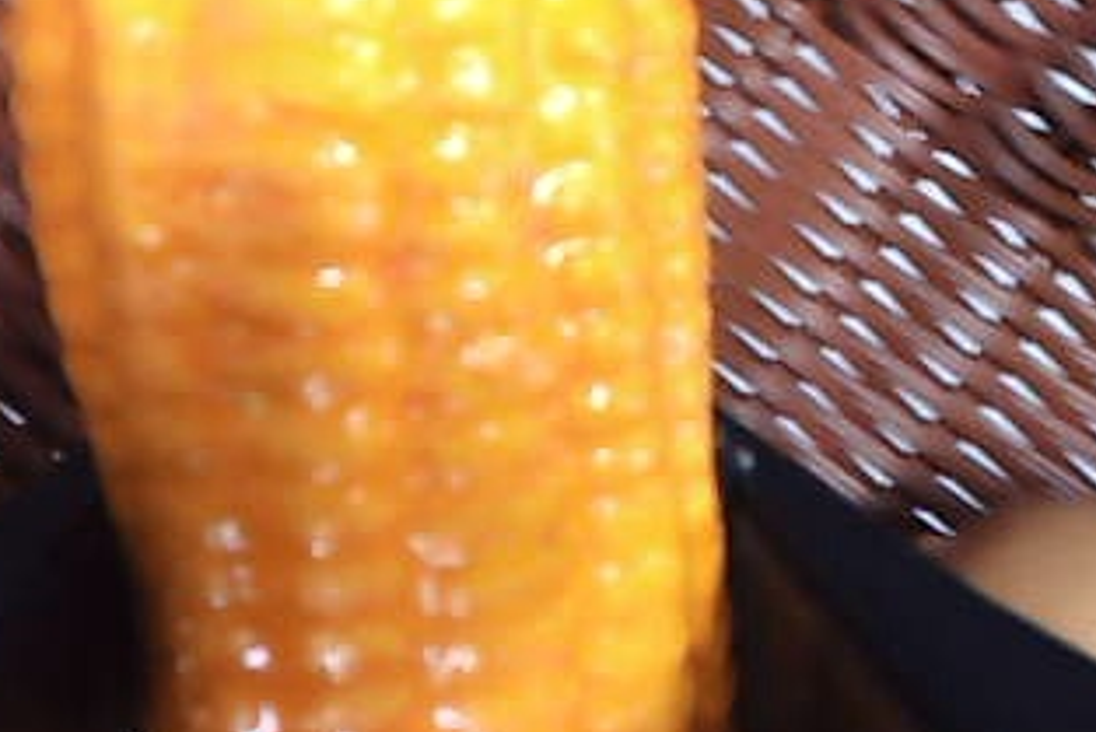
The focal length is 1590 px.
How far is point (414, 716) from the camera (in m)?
0.100
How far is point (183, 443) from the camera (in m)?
0.100
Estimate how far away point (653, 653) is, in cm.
10.5
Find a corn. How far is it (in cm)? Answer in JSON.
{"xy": [362, 96], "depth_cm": 9.2}
